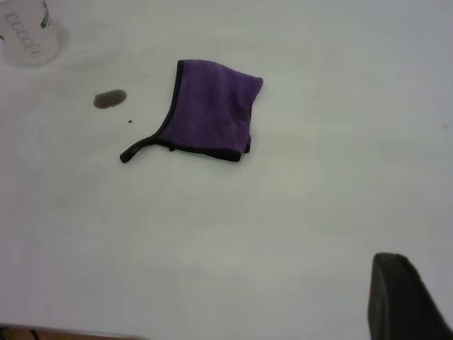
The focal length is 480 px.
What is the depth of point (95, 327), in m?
0.456
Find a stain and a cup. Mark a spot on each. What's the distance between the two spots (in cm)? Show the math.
Stain: pixel (105, 100), depth ≈ 59.4 cm
Cup: pixel (28, 36), depth ≈ 57.8 cm
Offset in the image plane ≈ 11.5 cm
Depth offset = 59.4 - 57.8 = 1.6 cm
Distance = sqrt(offset in the image plane^2 + depth offset^2) = sqrt(11.5^2 + 1.6^2) = 11.6 cm
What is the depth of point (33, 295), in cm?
47.4
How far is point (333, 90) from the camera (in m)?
0.585
